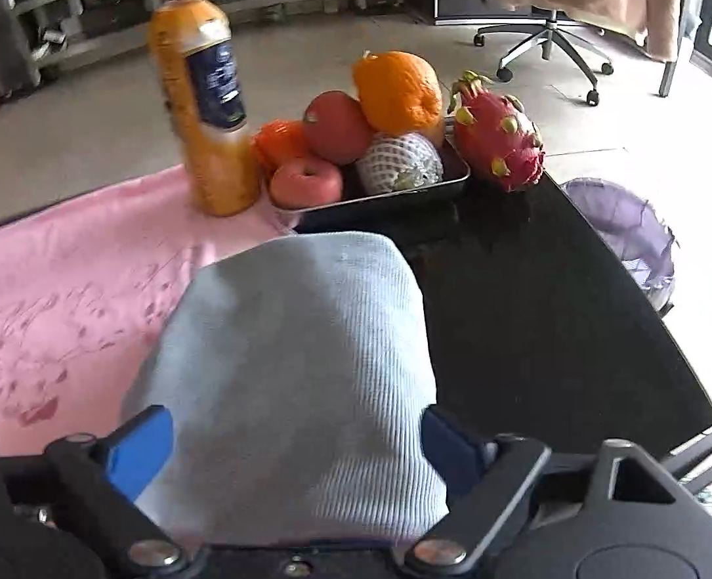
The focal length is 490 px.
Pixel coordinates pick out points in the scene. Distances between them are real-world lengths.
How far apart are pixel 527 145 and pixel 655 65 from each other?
200.0 cm

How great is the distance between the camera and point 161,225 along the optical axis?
1.865 feet

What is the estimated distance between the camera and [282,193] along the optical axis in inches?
20.98

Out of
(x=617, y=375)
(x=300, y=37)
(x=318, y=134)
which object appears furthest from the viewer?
(x=300, y=37)

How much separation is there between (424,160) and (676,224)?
101.0cm

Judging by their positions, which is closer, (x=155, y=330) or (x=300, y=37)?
(x=155, y=330)

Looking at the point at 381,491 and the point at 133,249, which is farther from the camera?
the point at 133,249

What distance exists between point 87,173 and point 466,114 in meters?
1.290

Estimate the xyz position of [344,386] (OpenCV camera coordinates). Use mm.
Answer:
(-7, 59, 296)

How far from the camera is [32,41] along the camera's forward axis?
5.726 ft

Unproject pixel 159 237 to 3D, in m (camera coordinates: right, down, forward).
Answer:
(-0.234, -0.063, 0.554)

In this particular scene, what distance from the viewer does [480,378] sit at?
0.433 m

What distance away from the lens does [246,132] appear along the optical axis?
53.8 cm

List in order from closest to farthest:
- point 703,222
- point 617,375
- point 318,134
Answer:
point 617,375 < point 318,134 < point 703,222

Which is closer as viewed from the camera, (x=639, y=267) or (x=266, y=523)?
(x=266, y=523)

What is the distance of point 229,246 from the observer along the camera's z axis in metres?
0.543

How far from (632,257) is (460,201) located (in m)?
0.398

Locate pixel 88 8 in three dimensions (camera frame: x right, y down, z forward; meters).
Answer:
(-1.216, -1.347, 1.793)

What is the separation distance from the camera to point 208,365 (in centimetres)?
33.0

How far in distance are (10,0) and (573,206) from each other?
2.386 m

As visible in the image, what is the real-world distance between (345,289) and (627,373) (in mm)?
304

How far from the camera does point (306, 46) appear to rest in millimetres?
1895

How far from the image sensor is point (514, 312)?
0.481 metres
